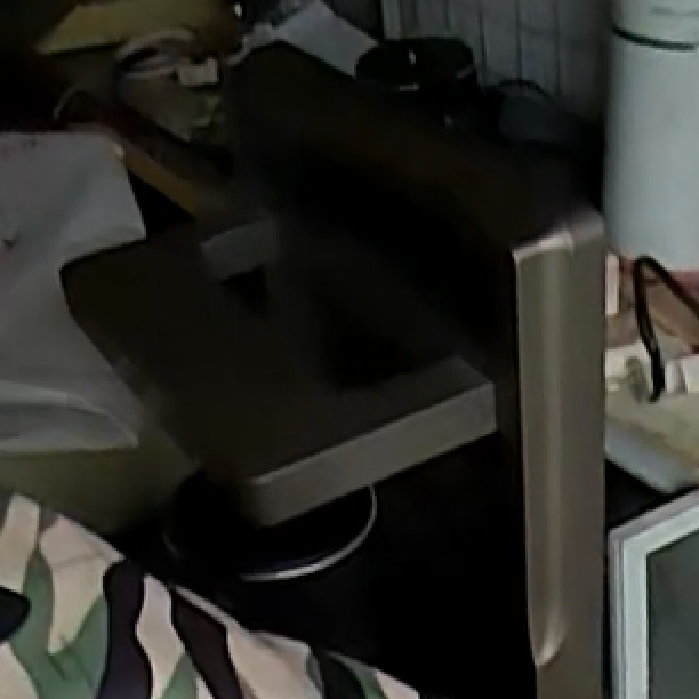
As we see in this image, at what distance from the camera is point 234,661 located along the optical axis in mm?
405

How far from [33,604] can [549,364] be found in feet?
1.01

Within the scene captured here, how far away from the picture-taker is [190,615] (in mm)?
409

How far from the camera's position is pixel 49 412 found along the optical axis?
835 mm

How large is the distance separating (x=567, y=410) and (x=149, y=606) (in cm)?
29.7

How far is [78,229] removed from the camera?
104.6 centimetres

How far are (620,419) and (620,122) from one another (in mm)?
271

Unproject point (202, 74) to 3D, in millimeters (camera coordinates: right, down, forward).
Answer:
(-156, -294, 1444)

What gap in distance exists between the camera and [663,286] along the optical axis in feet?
3.35

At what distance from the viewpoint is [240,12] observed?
1.46 meters

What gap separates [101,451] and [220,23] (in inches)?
30.23

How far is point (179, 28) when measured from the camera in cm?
151.6

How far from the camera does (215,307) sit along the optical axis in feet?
2.56

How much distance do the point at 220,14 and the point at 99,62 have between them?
6.70 inches

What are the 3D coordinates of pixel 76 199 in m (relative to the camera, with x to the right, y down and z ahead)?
(-0.210, -0.114, 1.036)

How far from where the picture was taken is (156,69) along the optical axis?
149.5cm

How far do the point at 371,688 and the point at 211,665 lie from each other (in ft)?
0.26

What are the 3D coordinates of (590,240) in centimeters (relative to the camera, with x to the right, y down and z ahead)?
(10.7, -4.8, 57.5)
